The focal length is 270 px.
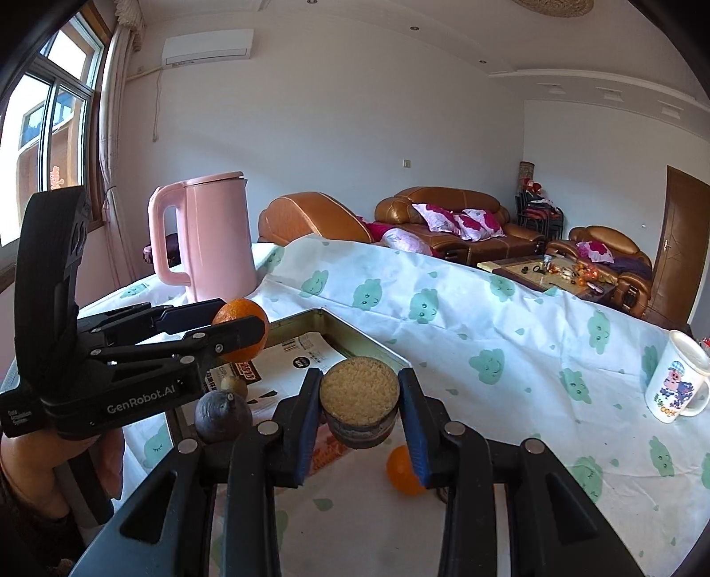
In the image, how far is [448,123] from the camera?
2671 mm

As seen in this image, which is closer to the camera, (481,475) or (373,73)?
(481,475)

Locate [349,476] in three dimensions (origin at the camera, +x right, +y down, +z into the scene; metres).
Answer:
(-0.006, 0.128, 0.176)

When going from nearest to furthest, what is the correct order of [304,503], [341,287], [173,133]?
1. [304,503]
2. [341,287]
3. [173,133]

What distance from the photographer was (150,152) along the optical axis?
1.460m

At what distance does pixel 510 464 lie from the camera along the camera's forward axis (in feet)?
0.204

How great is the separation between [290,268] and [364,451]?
1.203ft

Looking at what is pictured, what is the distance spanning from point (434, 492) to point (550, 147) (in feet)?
16.048

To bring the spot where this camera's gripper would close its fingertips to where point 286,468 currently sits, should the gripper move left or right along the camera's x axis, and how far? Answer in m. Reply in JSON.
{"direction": "left", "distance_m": 0.021}

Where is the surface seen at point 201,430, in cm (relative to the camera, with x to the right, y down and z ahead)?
(-11.7, 9.3, 16.3)

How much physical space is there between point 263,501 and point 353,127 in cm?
283.9

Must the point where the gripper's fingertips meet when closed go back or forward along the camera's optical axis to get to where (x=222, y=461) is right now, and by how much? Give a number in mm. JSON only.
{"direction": "back", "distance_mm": 66}

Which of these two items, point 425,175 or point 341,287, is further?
point 425,175

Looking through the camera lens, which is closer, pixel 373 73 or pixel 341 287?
pixel 341 287

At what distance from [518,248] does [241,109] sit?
3.103 m

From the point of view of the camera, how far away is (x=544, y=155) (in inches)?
122.88

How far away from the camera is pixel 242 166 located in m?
1.959

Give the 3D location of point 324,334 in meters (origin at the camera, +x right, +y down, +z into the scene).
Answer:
(-0.043, 0.036, 0.335)

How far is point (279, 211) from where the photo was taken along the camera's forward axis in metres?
1.518

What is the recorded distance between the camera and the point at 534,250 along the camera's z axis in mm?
2833

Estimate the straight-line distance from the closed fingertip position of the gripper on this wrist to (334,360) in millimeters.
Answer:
174

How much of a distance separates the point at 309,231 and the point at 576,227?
12.279ft

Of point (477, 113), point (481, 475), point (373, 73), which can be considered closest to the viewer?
point (481, 475)

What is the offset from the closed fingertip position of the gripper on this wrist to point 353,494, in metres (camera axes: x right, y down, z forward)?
(-0.005, 0.099, 0.032)

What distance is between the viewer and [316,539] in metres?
0.128

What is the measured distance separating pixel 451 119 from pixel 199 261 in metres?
3.507

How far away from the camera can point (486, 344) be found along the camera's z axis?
1.072 feet
